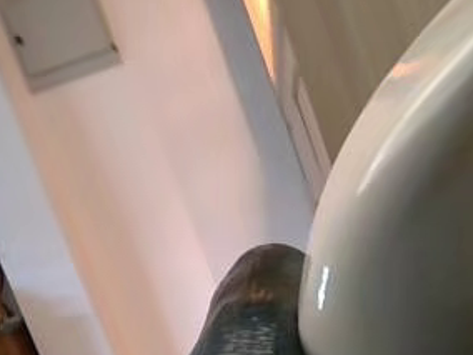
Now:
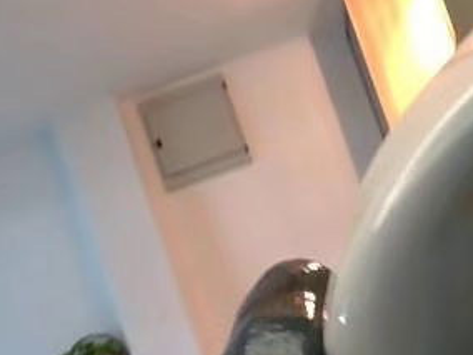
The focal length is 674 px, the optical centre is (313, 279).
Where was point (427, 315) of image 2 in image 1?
moved
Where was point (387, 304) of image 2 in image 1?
moved
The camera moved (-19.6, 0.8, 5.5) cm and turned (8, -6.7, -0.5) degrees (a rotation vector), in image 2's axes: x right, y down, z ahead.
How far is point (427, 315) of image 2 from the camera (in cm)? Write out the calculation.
In image 1: it moved, so can't triangulate
Depth by eye ≈ 6.1 cm
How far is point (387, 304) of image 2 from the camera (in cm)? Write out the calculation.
In image 1: it moved, so can't triangulate
Depth by eye ≈ 6.2 cm
